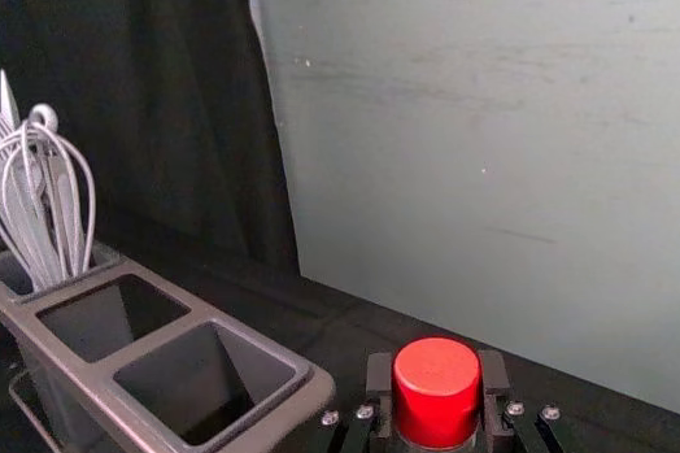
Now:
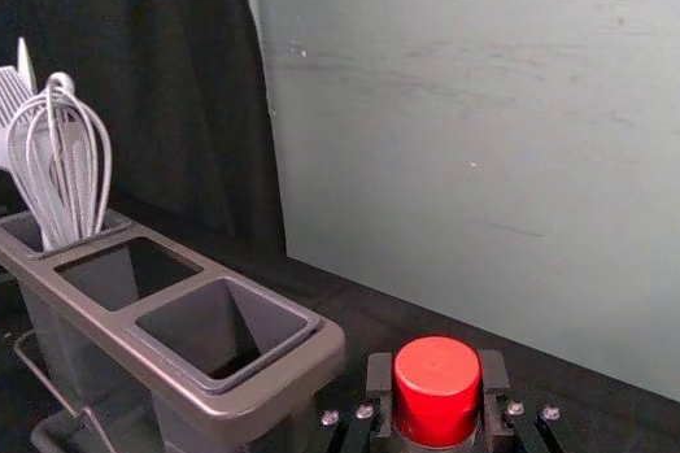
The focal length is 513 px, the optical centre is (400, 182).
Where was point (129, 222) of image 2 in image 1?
[117, 257]
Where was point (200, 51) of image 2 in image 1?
[204, 64]
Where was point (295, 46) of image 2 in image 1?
[299, 56]
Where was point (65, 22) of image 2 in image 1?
[67, 42]
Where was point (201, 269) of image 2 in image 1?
[188, 310]
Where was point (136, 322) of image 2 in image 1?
[114, 377]
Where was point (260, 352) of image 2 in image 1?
[250, 401]
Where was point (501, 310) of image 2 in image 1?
[517, 319]
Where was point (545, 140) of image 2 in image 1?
[557, 144]
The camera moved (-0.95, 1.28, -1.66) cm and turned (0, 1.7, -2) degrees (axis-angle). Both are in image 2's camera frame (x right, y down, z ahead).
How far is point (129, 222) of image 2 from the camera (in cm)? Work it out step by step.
Same point in image 1: (117, 257)
Lens distortion: small
With the camera's turn undone = (117, 257) rotated by (0, -1.7, 2) degrees = (94, 248)
Shift in x = 94 - 129 = -35 px
Pixels from centre = 94 - 400 = -306 px
Depth = (focal length · move right - pixels from centre · move ahead) / shift = (513 · (-0.95) - (-306) · (-1.66)) / (-35) = (-487.35 - 507.96) / (-35) = -995.31 / (-35) = 28.4 cm
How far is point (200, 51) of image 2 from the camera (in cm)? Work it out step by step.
Same point in image 1: (204, 64)
Lens distortion: small
With the camera's turn undone = (204, 64) rotated by (0, -1.7, 2) degrees = (191, 55)
Shift in x = 191 - 200 = -9 px, too small to triangulate
Estimated depth ≈ 87.8 cm
